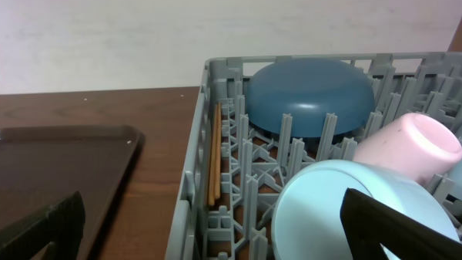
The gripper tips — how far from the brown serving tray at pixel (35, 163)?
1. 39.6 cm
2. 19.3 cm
1
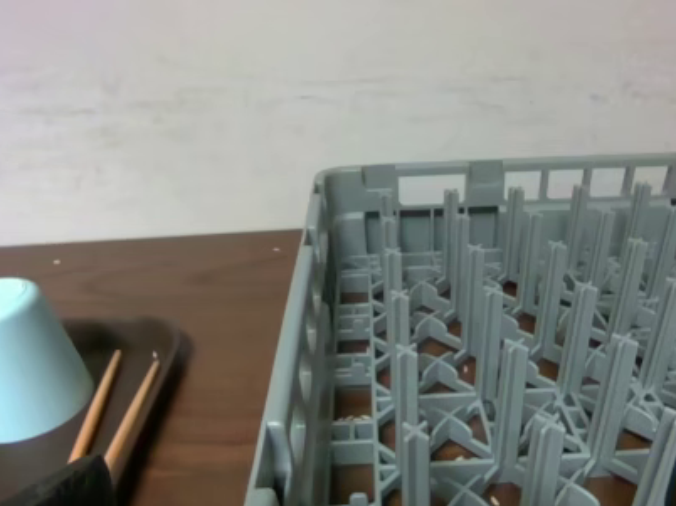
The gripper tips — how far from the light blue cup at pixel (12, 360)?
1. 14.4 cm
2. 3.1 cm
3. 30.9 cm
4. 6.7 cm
3
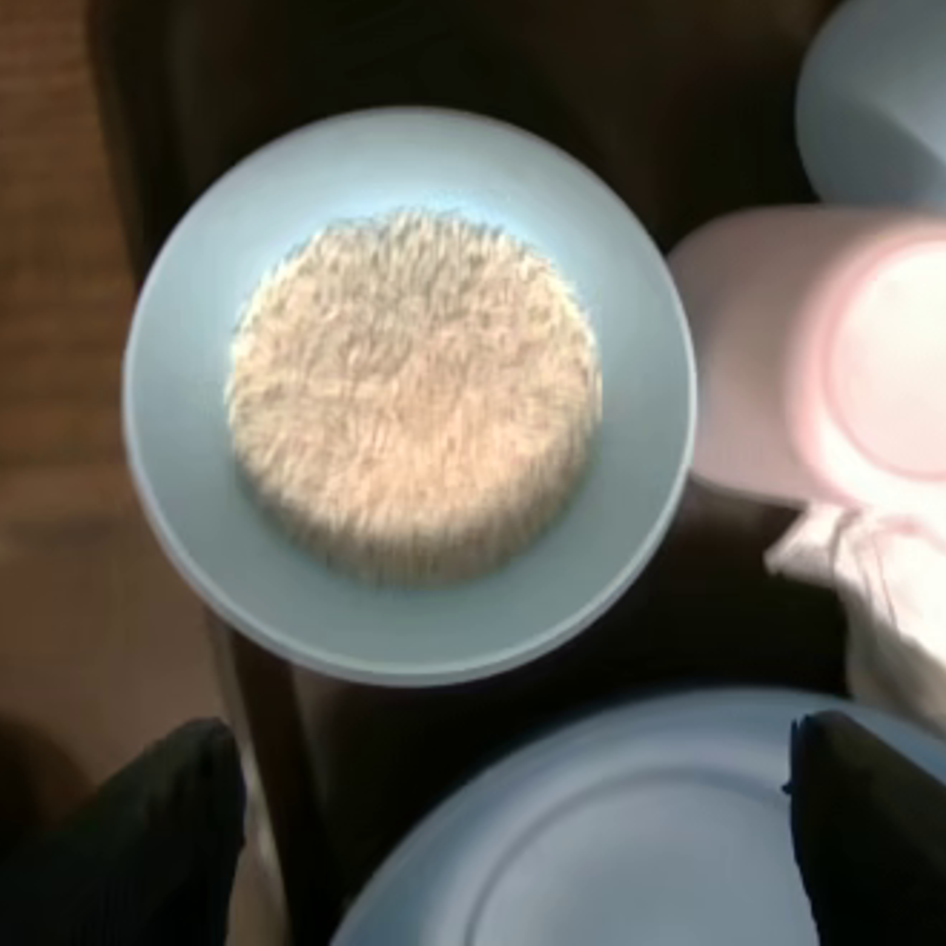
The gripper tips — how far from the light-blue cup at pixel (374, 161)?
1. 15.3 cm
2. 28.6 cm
1
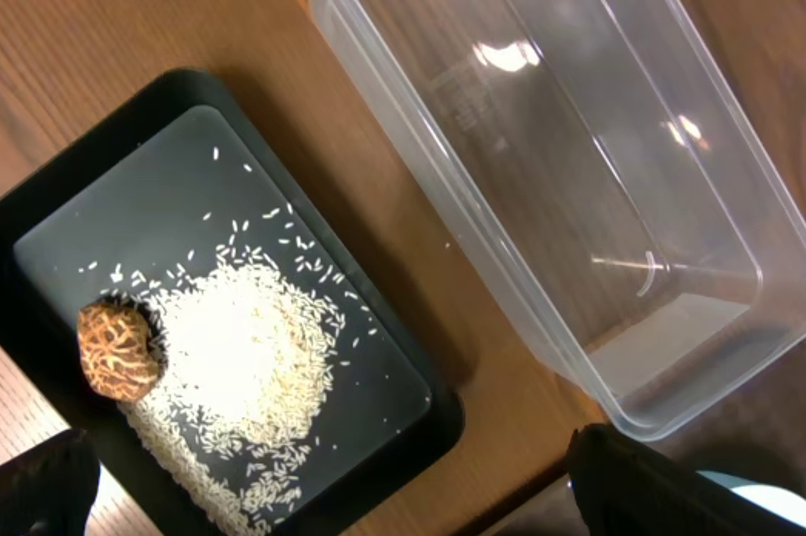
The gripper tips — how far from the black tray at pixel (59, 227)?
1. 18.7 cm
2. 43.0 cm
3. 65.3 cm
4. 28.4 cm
4
